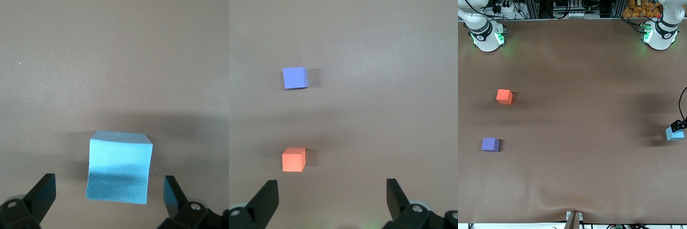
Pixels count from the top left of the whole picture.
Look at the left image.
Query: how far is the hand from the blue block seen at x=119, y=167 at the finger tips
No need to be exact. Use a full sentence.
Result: Distance from the claw tips to the blue block seen at x=119, y=167 is estimated at 2 cm.
